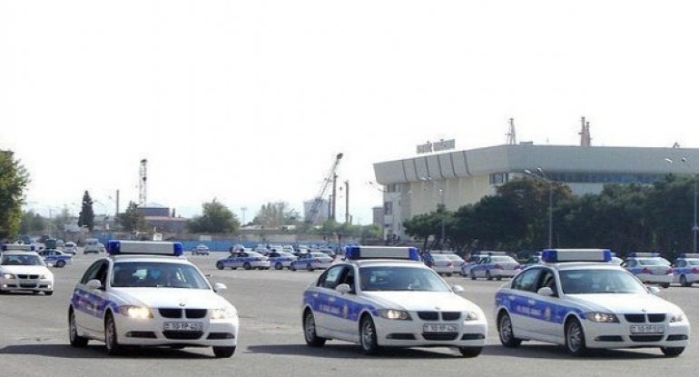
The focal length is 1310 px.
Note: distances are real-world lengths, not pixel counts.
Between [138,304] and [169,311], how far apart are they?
47 cm

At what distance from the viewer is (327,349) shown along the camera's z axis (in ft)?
69.4

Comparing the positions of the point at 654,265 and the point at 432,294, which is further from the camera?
the point at 654,265

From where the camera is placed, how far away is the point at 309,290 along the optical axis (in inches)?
871

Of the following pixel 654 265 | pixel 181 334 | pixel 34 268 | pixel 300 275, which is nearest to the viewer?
pixel 181 334

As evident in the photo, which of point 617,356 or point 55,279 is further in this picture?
point 55,279

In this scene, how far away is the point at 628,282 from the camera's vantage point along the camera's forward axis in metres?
21.2

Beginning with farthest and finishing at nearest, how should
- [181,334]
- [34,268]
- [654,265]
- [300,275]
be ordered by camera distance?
[300,275]
[654,265]
[34,268]
[181,334]

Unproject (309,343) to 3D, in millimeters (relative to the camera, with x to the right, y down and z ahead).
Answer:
(-671, 2579, 21766)

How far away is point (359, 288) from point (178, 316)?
128 inches

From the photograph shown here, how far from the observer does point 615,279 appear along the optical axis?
21.3 metres

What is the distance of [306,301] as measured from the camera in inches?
868

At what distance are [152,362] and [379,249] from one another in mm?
4918

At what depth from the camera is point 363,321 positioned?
19.8 metres

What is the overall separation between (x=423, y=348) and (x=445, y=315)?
2380 millimetres

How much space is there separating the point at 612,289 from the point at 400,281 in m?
3.45

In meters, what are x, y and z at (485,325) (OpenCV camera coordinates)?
(2.01, 2.03, 19.44)

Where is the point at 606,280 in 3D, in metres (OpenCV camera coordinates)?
(4.17, 1.49, 21.22)

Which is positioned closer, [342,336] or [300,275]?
[342,336]

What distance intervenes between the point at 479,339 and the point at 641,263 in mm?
39677

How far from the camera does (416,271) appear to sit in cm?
2084

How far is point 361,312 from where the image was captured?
1972 cm

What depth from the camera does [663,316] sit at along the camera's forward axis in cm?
1973
